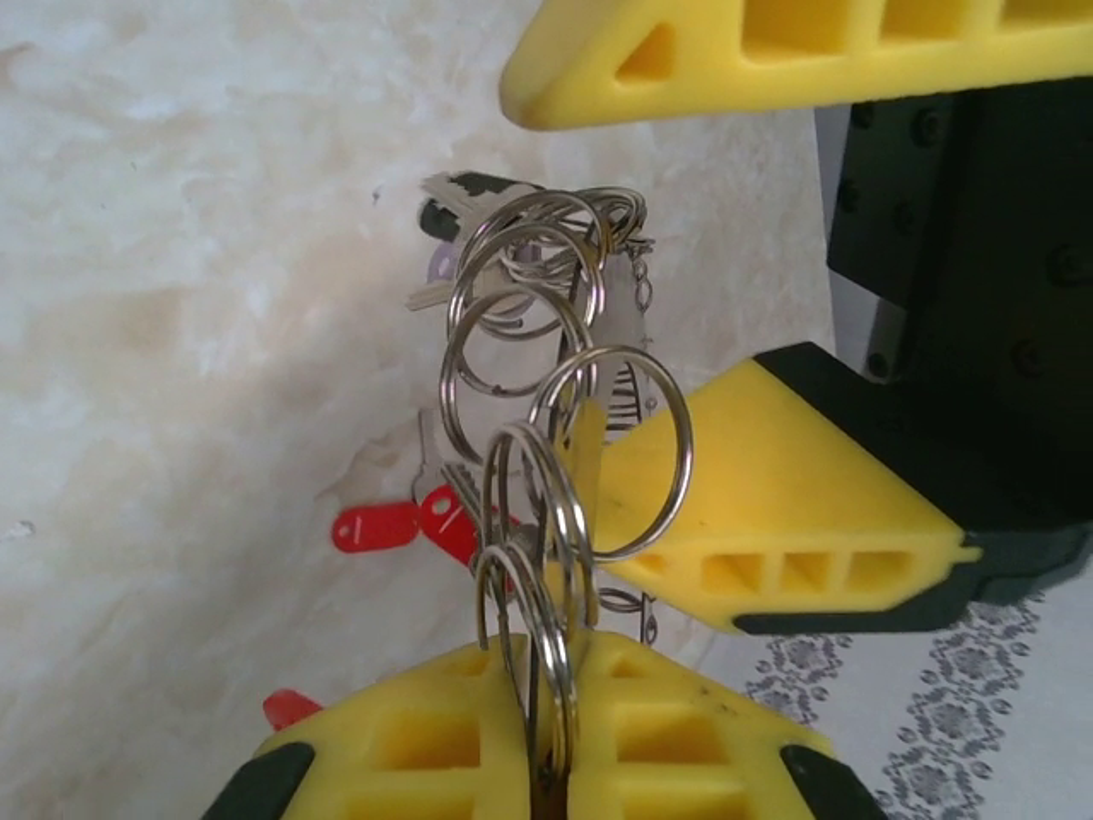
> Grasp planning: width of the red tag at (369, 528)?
2.1 cm.
